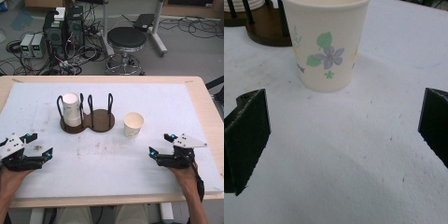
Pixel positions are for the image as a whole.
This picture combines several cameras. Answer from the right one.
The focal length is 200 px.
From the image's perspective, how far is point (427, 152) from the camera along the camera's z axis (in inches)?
5.90

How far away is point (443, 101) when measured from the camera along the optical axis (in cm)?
9.1

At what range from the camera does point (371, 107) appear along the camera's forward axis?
180mm

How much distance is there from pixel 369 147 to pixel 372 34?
18.8cm

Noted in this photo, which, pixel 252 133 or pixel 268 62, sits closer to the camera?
pixel 252 133

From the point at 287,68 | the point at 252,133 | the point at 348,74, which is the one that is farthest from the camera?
the point at 287,68

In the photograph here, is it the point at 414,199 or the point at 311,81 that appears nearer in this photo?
the point at 414,199

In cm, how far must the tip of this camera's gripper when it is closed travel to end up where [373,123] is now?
6.1

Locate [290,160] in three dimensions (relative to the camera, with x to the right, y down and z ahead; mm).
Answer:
(-32, 34, 141)

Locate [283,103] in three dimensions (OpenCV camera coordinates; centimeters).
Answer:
(-4.7, -0.8, 18.1)

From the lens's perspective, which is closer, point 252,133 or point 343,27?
point 252,133

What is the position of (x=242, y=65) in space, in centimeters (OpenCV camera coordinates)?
(-10.3, -5.1, 21.8)

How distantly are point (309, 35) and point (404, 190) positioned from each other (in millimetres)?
126

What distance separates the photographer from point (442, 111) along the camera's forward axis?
0.303 feet

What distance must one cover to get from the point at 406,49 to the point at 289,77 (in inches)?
5.89

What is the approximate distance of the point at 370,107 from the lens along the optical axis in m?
0.18

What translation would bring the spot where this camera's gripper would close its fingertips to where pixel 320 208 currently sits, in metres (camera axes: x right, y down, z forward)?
(-0.014, 0.051, 0.007)

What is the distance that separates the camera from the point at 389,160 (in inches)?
5.68

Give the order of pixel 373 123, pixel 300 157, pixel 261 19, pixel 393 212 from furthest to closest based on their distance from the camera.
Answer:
pixel 261 19
pixel 373 123
pixel 300 157
pixel 393 212

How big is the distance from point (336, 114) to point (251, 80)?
9.6cm

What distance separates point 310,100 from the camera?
184mm

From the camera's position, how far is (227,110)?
0.562ft

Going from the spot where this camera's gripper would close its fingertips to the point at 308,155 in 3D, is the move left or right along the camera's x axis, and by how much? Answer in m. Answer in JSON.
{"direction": "left", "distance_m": 0.024}

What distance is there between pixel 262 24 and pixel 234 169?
251mm

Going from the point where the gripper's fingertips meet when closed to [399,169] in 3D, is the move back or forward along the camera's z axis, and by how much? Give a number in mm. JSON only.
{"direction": "forward", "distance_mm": 27}

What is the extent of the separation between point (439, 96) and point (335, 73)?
9.9 centimetres

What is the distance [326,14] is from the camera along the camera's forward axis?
13.7 centimetres
